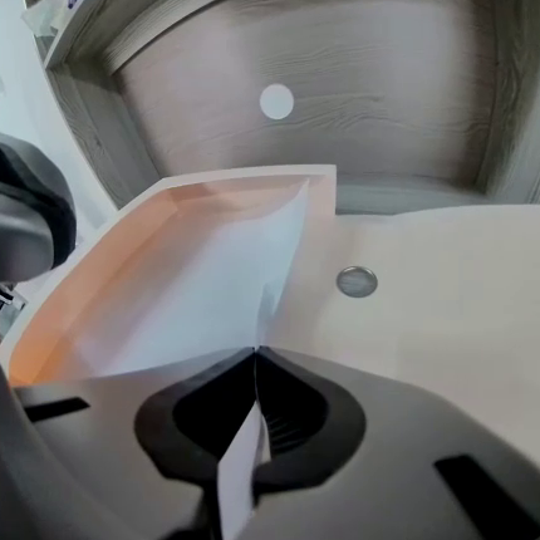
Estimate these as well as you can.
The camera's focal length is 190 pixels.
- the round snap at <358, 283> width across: 3.0 cm
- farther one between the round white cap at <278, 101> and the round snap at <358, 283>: The round white cap
